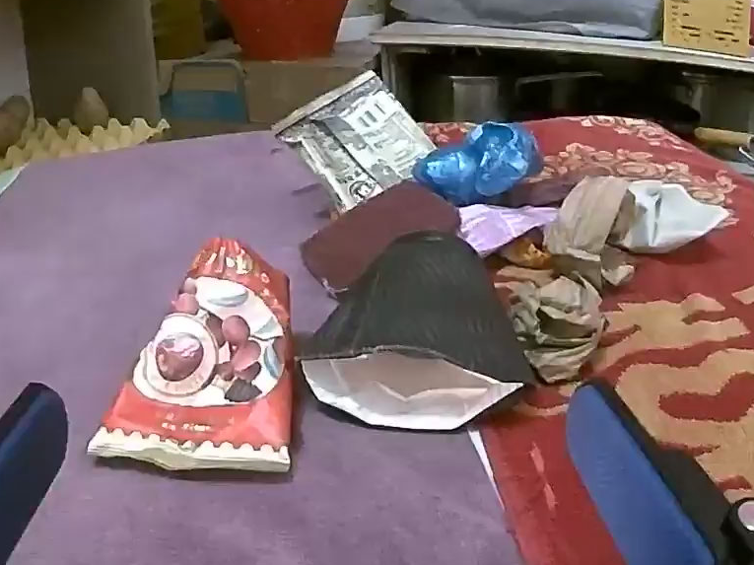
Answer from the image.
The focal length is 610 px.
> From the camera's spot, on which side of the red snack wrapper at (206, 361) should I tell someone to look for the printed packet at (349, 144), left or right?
Right.
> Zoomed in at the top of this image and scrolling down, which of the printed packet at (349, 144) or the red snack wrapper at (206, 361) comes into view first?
The printed packet.
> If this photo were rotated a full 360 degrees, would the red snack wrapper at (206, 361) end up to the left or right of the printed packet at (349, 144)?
Left.
